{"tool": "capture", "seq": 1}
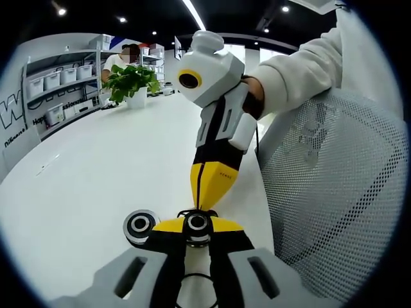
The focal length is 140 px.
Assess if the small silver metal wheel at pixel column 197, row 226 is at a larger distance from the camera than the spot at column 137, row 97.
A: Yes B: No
B
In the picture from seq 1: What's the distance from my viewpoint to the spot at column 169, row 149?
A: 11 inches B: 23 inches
A
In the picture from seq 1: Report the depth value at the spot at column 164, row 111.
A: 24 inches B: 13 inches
A
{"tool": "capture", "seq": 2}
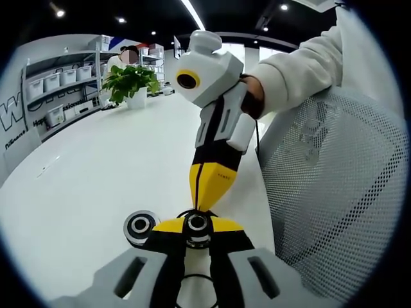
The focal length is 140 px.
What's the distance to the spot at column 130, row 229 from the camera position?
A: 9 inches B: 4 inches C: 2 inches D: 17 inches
B
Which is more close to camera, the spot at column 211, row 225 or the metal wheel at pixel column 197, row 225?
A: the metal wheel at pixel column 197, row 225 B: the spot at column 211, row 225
B
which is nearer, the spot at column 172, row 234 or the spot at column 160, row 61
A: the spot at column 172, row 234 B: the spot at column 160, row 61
A
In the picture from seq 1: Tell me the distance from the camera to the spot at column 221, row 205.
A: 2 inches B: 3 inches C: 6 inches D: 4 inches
C
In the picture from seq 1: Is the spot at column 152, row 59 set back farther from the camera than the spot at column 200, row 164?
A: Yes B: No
A
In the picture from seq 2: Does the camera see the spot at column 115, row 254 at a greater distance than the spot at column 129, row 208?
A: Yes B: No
B
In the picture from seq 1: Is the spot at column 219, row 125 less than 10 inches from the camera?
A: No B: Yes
B
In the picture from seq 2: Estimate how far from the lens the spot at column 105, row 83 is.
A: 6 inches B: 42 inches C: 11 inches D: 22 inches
D
